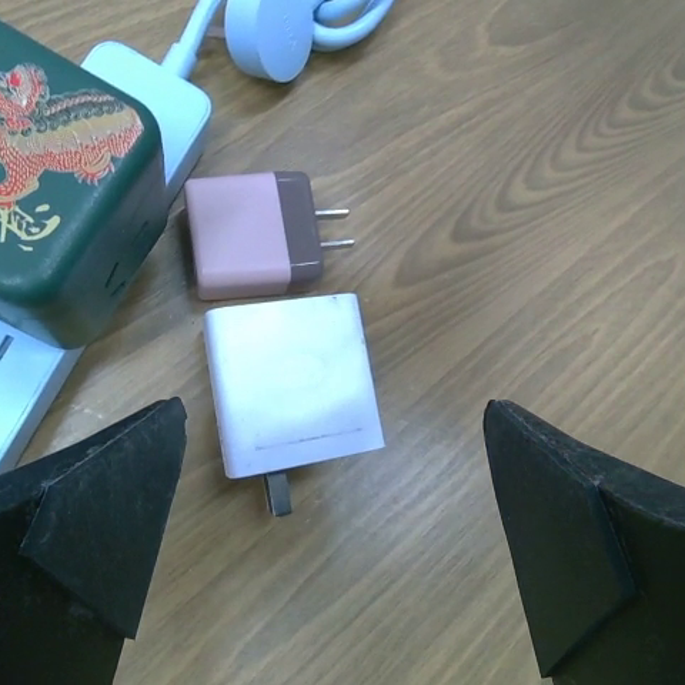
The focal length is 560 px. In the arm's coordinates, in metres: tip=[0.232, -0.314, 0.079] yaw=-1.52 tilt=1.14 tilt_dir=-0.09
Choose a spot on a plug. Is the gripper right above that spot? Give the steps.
Plug: pixel (287, 360)
Where the gripper would land: (307, 424)
Offset right in the picture ≈ -0.007 m
Offset up in the picture ≈ 0.020 m
Picture right, in the arm's axes = (cos(yaw), sin(yaw)) = (cos(-1.52), sin(-1.52)) = (0.051, -0.999)
Picture up, in the arm's axes = (-sin(yaw), cos(yaw)) = (0.999, 0.051)
Move = offset right · picture right + offset up · picture up = -0.007 · (0.051, -0.999) + 0.020 · (0.999, 0.051) = (0.020, 0.008) m
New position = tip + move = (0.232, -0.314) + (0.020, 0.008) = (0.252, -0.306) m
Length of the move = √(0.020² + 0.008²) = 0.022 m
Lined up (within 0.02 m)? 0.022 ≥ 0.02, so no
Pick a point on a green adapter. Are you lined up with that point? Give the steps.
Green adapter: pixel (30, 179)
Where the gripper would land: (307, 424)
Offset right in the picture ≈ -0.073 m
Offset up in the picture ≈ 0.045 m
Picture right, in the arm's axes = (cos(yaw), sin(yaw)) = (cos(-1.52), sin(-1.52)) = (0.051, -0.999)
Picture up, in the arm's axes = (-sin(yaw), cos(yaw)) = (0.999, 0.051)
Move = offset right · picture right + offset up · picture up = -0.073 · (0.051, -0.999) + 0.045 · (0.999, 0.051) = (0.041, 0.075) m
New position = tip + move = (0.232, -0.314) + (0.041, 0.075) = (0.273, -0.239) m
Length of the move = √(0.041² + 0.075²) = 0.085 m
Lined up (within 0.02 m)? 0.085 ≥ 0.02, so no
